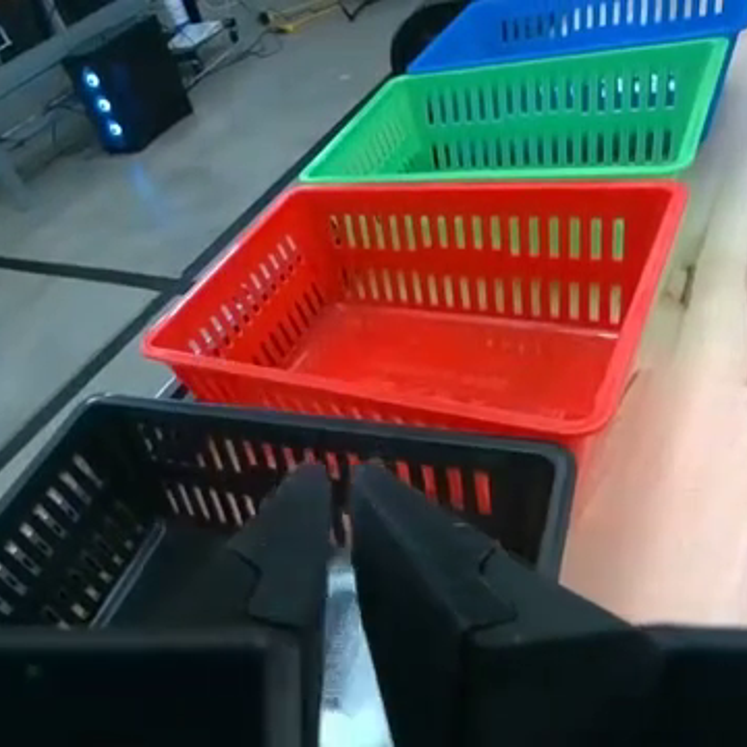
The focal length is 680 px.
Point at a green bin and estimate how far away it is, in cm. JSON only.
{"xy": [582, 115], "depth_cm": 31.6}
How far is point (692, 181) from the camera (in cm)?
30.3
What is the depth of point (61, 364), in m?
2.095
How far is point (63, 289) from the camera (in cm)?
250.2
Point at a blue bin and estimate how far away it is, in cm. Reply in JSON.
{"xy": [499, 32], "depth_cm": 41.4}
